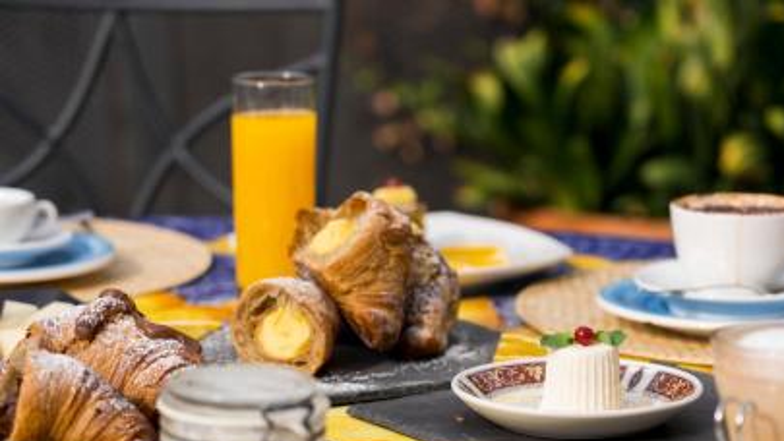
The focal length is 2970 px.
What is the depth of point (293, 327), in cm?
183.2
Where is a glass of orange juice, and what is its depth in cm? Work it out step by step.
Position in the image: (271, 169)
Edge pixels: (260, 279), (279, 72)
Span in the image = sqrt((279 - 260)**2 + (279 - 72)**2) = 208 px
Physical span ~ 14.9 cm
Depth = focal length * physical span / span in the image = 2970 * 14.9 / 208 = 212.8 cm
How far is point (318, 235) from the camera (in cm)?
189.1
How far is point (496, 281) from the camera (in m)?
2.170
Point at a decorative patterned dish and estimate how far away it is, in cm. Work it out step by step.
Position in the image: (527, 385)
Edge pixels: (453, 391), (693, 401)
Span in the image = sqrt((693 - 453)**2 + (401 - 391)**2) = 240 px
Physical span ~ 13.8 cm
Depth = focal length * physical span / span in the image = 2970 * 13.8 / 240 = 170.8 cm
